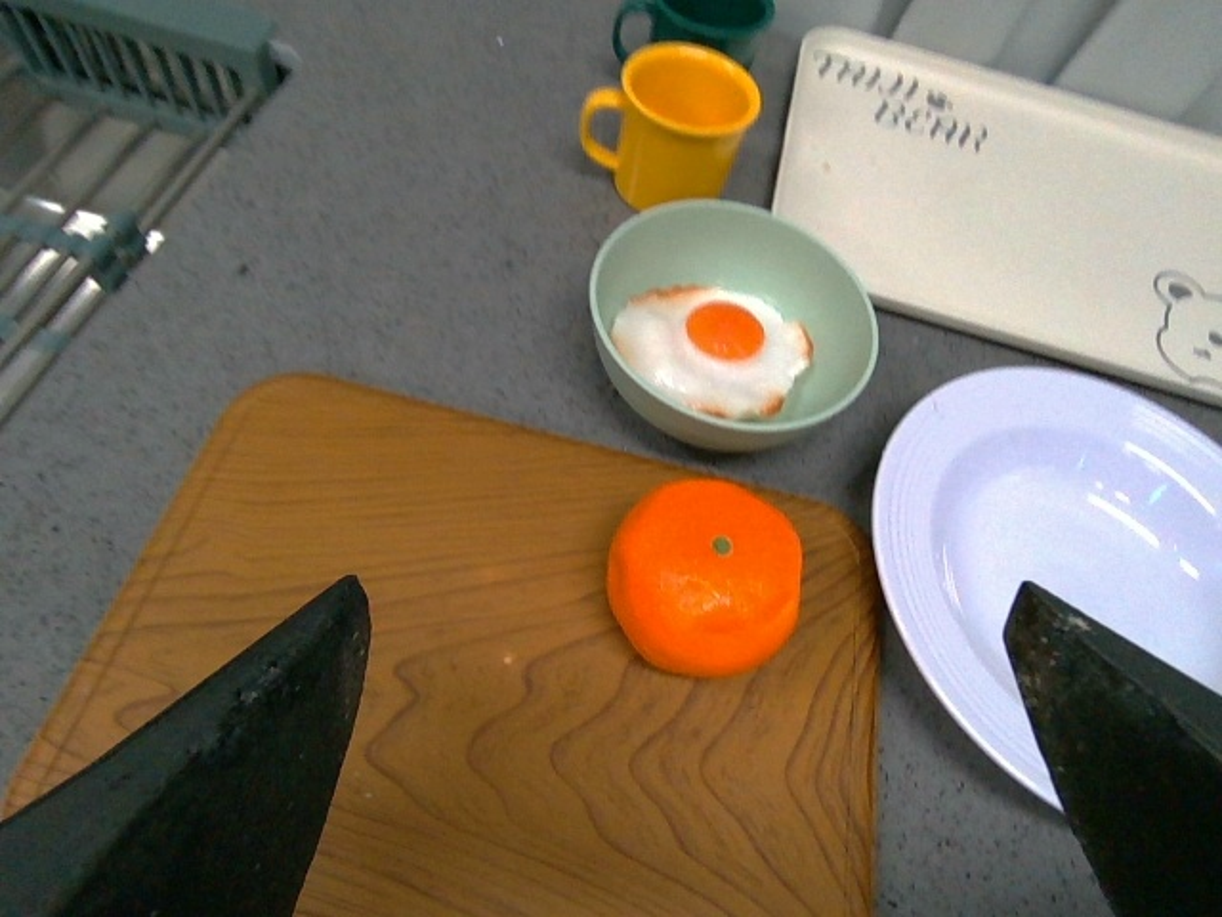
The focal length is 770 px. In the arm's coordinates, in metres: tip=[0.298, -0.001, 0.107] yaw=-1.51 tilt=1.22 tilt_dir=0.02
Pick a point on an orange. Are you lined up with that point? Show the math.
Orange: pixel (707, 558)
Spot straight below the gripper: (560, 902)
Error right in the image ≈ 0.041 m
Error up in the image ≈ 0.095 m
Image right, in the arm's axes = (cos(yaw), sin(yaw)) = (cos(-1.51), sin(-1.51)) = (0.061, -0.998)
Image up, in the arm's axes = (-sin(yaw), cos(yaw)) = (0.998, 0.061)
Move = error right × image right + error up × image up = 0.041 × (0.061, -0.998) + 0.095 × (0.998, 0.061) = (0.097, -0.035) m
New position = tip + move = (0.298, -0.001) + (0.097, -0.035) = (0.395, -0.036) m
Distance to move = √(0.097² + (-0.035)²) = 0.103 m
Lined up (within 0.02 m)? 0.103 ≥ 0.02, so no
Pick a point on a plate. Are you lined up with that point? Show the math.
Plate: pixel (1051, 478)
Spot straight below the gripper: (560, 902)
Error right in the image ≈ 0.235 m
Error up in the image ≈ 0.191 m
Image right, in the arm's axes = (cos(yaw), sin(yaw)) = (cos(-1.51), sin(-1.51)) = (0.061, -0.998)
Image up, in the arm's axes = (-sin(yaw), cos(yaw)) = (0.998, 0.061)
Move = error right × image right + error up × image up = 0.235 × (0.061, -0.998) + 0.191 × (0.998, 0.061) = (0.205, -0.223) m
New position = tip + move = (0.298, -0.001) + (0.205, -0.223) = (0.503, -0.224) m
Distance to move = √(0.205² + (-0.223)²) = 0.303 m
Lined up (within 0.02 m)? 0.303 ≥ 0.02, so no
